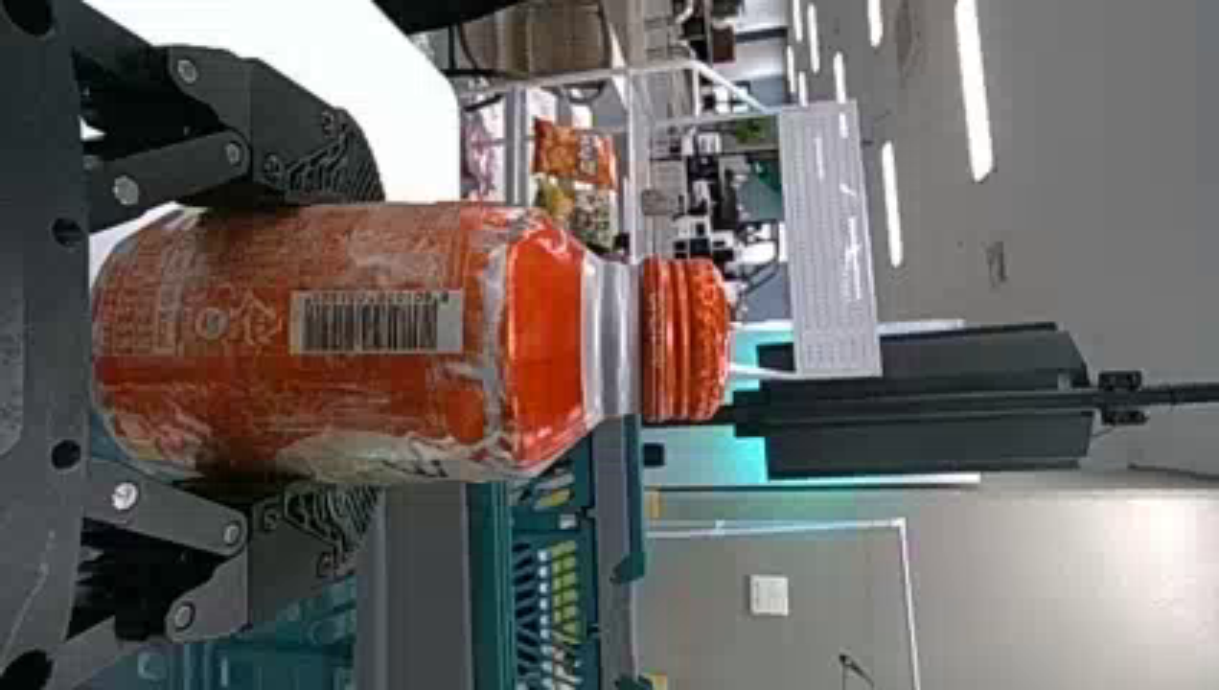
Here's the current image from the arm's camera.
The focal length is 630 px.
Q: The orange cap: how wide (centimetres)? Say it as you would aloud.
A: two centimetres
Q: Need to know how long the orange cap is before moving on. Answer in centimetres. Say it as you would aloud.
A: four centimetres
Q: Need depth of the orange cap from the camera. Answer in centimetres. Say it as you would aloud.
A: fourteen centimetres
